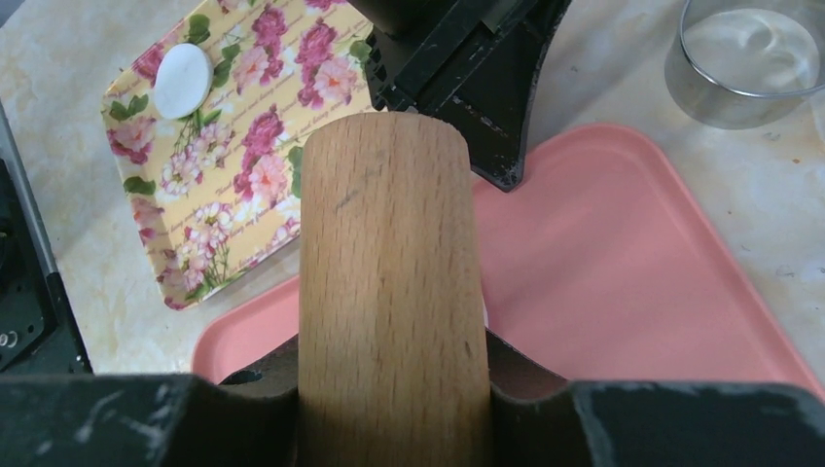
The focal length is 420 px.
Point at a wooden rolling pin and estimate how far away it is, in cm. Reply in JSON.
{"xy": [393, 378], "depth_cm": 6.5}
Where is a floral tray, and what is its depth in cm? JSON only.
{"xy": [207, 164], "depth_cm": 31.1}
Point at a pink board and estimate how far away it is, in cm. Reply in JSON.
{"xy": [623, 299], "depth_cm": 21.0}
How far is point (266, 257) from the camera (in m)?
0.27
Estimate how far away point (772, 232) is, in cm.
19.5
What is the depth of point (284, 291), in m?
0.27
